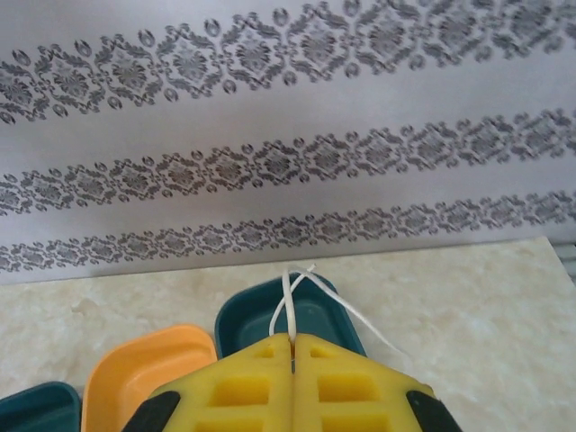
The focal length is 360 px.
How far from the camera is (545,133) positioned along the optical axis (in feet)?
1.276

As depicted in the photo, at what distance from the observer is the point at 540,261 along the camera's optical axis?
0.513 meters

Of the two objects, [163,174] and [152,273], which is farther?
[152,273]

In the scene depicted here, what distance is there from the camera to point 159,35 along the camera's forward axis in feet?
1.006

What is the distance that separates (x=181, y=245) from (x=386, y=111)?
0.354m

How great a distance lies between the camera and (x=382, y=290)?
52.1 cm

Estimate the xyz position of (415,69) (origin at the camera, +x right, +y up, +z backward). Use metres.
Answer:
(0.120, 0.142, -0.332)

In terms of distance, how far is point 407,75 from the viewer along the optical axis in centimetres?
33.6

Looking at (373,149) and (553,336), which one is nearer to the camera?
(373,149)

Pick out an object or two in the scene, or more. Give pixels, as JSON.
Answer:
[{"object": "looped white wire", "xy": [286, 283]}]

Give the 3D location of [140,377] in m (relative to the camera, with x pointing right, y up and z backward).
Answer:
(-0.202, -0.216, -0.481)

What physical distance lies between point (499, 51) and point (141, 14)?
0.316m

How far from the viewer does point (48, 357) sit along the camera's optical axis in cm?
52.6

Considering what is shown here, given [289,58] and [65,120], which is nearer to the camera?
[289,58]

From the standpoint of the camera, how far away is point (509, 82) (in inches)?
13.45

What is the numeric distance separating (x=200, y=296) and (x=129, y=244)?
0.135m

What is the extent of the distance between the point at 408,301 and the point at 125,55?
455 millimetres

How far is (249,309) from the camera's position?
19.53 inches
